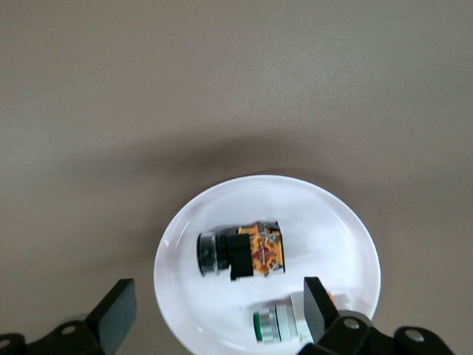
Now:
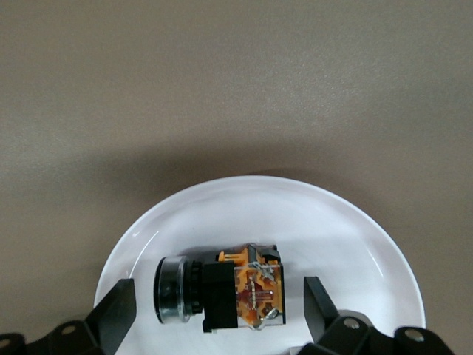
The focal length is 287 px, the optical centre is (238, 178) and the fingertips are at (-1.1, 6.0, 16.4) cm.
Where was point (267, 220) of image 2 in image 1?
[270, 204]
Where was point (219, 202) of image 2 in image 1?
[235, 193]
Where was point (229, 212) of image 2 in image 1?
[243, 200]
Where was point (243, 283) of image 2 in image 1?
[255, 247]
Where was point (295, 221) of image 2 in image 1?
[289, 203]
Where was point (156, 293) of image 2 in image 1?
[199, 255]
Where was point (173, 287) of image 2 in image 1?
[209, 251]
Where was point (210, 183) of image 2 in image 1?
[227, 182]
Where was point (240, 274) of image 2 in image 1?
[253, 241]
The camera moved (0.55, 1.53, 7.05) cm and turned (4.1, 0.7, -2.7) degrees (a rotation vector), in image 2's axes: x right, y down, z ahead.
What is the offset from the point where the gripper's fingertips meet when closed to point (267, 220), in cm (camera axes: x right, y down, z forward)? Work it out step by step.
In image 1: (270, 204)
Lens distortion: small
Corrected for the turn = (270, 204) rotated by (-4.1, -0.7, 2.7) degrees = (265, 226)
Disparity in y = 226 - 220 = 6 px, too small to triangulate
Estimated depth ≈ 16.2 cm
Right of the camera = (x - centre x) × depth / focal length = (267 - 238) × 16.2 / 287 = 1.6 cm
Down from the camera = (y - centre y) × depth / focal length = (220 - 178) × 16.2 / 287 = 2.4 cm
Offset = (right, down, depth) - fingertips = (1.6, 2.4, 16.2) - (-1.1, 6.0, 16.4) = (2.7, -3.6, -0.2) cm
Is that point where the fingertips would close? no
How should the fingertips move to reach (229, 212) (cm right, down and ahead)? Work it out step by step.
In image 1: (243, 200)
Lens distortion: small
Corrected for the turn = (243, 200) rotated by (-4.1, -0.7, 2.7) degrees = (238, 221)
Disparity in x = 238 - 229 = 9 px, too small to triangulate
Estimated depth ≈ 16.2 cm
Right of the camera = (x - centre x) × depth / focal length = (229 - 238) × 16.2 / 287 = -0.5 cm
Down from the camera = (y - centre y) × depth / focal length = (212 - 178) × 16.2 / 287 = 1.9 cm
Offset = (right, down, depth) - fingertips = (-0.5, 1.9, 16.2) - (-1.1, 6.0, 16.4) = (0.6, -4.1, -0.2) cm
Is that point where the fingertips would close? no
